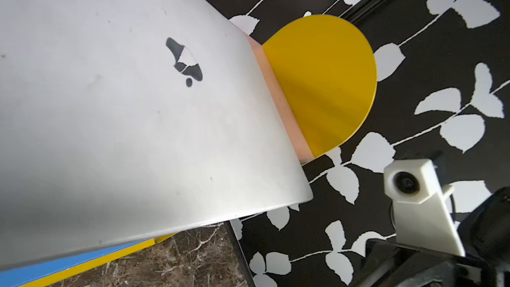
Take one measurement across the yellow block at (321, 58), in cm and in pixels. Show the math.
True size ≈ 17.6 cm
Edges: (302, 18), (356, 130)
Size in pixels = √((356 − 302)² + (130 − 18)²) = 124 px
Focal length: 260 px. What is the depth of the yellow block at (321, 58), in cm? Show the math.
Depth = focal length × true size / size in pixels = 260 × 17.6 / 124 = 36.9 cm
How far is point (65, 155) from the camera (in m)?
0.085
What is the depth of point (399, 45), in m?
0.629
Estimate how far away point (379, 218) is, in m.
0.677
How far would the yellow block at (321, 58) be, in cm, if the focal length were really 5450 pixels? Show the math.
Depth = focal length × true size / size in pixels = 5450 × 17.6 / 124 = 773.5 cm
